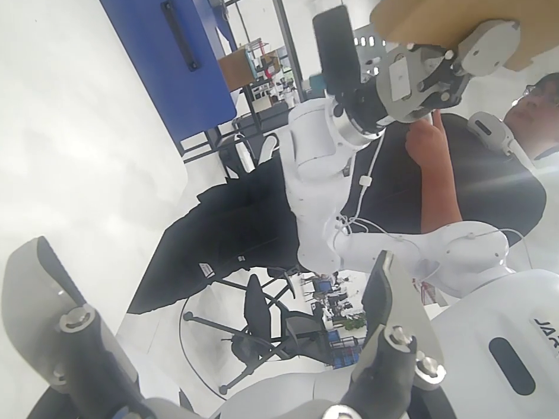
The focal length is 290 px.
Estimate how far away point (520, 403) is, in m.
0.280
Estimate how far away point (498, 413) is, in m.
0.289
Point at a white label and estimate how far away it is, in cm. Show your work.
Position in the image: (399, 70)
Opposite edges: (397, 60), (401, 98)
Size in the image = sqrt((401 - 397)^2 + (98 - 60)^2) = 38 px
Physical size: about 4.0 cm
Depth = focal length * physical size / size in the image = 290 * 4.0 / 38 = 30.5 cm
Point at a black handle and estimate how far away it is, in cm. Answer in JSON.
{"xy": [167, 6], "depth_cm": 56.0}
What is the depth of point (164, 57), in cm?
60.8
